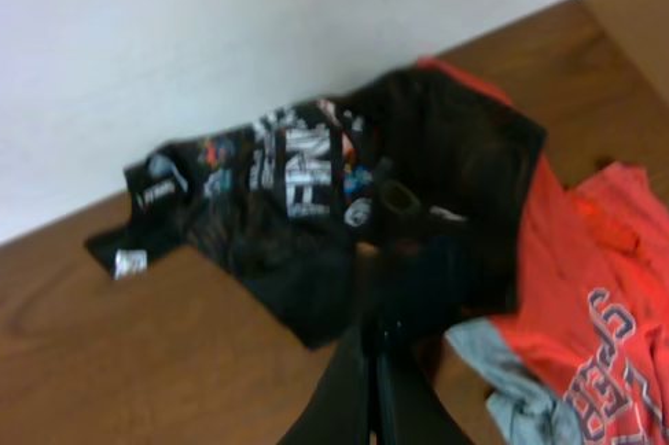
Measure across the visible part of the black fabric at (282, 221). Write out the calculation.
Physical size: about 50.6 cm
Endpoints: (94, 256), (531, 176)
Apparent size = sqrt((531 - 94)^2 + (256 - 176)^2) = 444 px
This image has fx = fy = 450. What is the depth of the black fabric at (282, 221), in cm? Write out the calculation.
Depth = focal length * physical size / apparent size = 450 * 50.6 / 444 = 51.3 cm
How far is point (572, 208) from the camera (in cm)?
47.8
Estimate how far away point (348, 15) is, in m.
0.456
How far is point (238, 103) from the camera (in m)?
0.502
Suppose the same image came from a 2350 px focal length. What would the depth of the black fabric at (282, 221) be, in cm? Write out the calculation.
Depth = focal length * physical size / apparent size = 2350 * 50.6 / 444 = 267.8 cm
